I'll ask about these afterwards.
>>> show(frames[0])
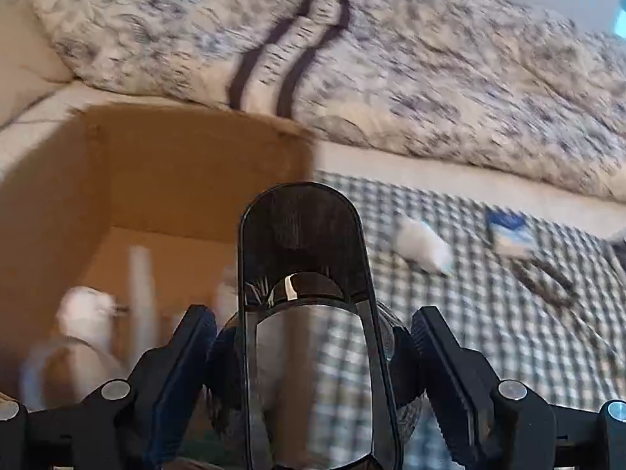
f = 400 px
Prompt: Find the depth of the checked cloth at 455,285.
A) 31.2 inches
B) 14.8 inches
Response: B) 14.8 inches

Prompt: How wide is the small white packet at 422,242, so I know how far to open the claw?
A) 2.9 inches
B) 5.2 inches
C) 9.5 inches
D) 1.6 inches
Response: D) 1.6 inches

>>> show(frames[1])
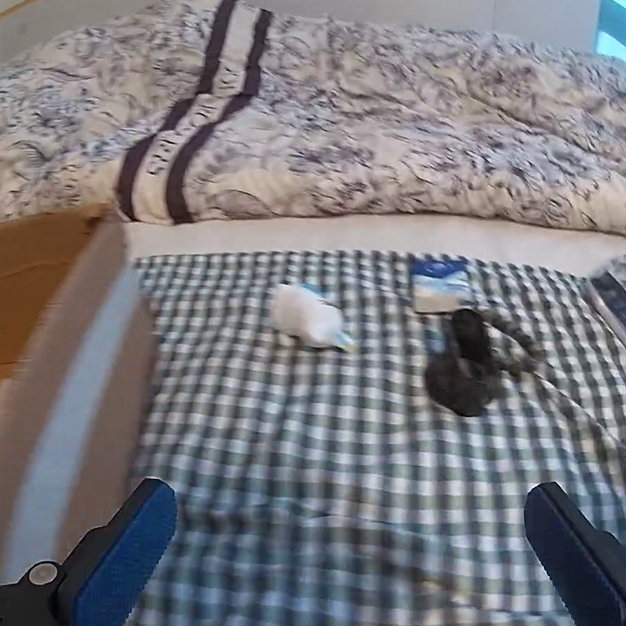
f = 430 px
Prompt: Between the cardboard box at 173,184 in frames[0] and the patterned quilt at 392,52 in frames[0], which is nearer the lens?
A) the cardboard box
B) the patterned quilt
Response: A) the cardboard box

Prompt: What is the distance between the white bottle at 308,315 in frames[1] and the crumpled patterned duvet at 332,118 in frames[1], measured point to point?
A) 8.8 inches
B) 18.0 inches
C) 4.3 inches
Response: B) 18.0 inches

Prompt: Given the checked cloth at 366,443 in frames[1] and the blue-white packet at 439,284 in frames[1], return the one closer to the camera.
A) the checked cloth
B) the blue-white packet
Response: A) the checked cloth

